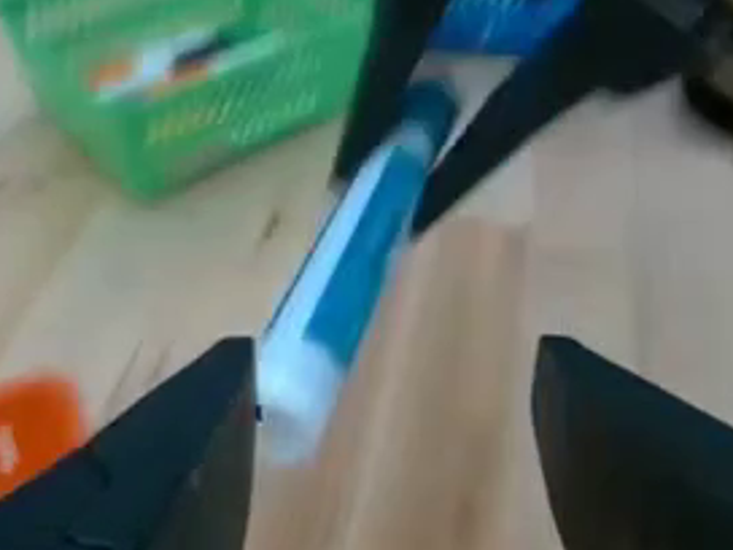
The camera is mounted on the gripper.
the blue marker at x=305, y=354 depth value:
15 cm
